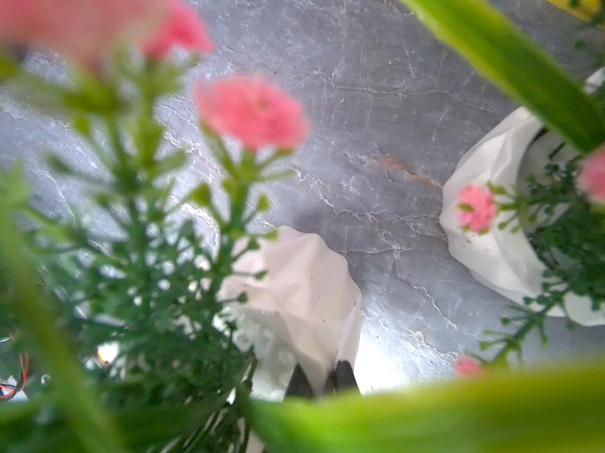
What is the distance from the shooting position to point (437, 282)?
0.168m

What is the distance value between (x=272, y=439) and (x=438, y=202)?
0.153 metres

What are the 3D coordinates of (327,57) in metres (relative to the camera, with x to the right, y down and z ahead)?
(0.019, -0.112, 0.190)

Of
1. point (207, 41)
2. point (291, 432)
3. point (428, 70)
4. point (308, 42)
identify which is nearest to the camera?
point (291, 432)

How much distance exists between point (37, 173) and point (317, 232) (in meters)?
0.269

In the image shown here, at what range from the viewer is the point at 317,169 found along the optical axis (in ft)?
0.626

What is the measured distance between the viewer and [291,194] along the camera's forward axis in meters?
0.196

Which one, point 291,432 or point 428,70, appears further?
point 428,70

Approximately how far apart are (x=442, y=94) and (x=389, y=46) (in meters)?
0.047

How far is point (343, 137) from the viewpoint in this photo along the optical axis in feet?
0.611

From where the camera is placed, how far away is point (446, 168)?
168mm

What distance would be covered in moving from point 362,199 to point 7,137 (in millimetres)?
341

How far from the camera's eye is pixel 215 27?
0.709 ft

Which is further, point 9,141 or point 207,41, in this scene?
point 9,141

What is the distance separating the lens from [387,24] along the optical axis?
0.180 metres

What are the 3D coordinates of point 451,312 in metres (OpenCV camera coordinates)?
(0.094, 0.050, 0.165)

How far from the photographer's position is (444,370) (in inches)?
6.54
